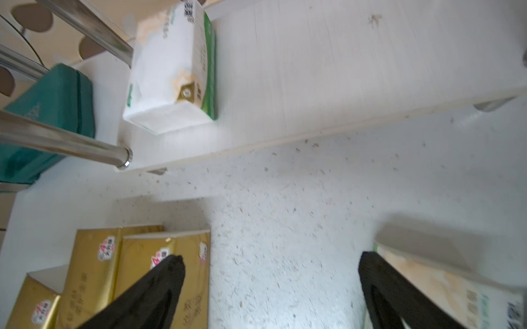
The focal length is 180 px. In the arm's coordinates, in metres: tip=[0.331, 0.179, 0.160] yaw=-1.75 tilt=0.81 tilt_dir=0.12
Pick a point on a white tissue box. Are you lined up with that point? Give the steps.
White tissue box: pixel (171, 87)
Going straight down, the gripper lands at: (303, 240)
Error right in the picture: about -0.117 m
Error up in the picture: about 0.147 m
Picture right, in the arm's axes = (cos(yaw), sin(yaw)) = (cos(-1.75), sin(-1.75)) = (-0.178, -0.984)
Picture up, in the arm's axes = (-sin(yaw), cos(yaw)) = (0.984, -0.178)
Move = error right * picture right + error up * picture up = -0.117 * (-0.178, -0.984) + 0.147 * (0.984, -0.178) = (0.165, 0.089) m
Target = tip + move = (0.331, 0.179) + (0.165, 0.089) = (0.496, 0.268) m
Length of the move = sqrt(0.165^2 + 0.089^2) = 0.187 m
Lined up (within 0.02 m)? 0.187 >= 0.02, so no
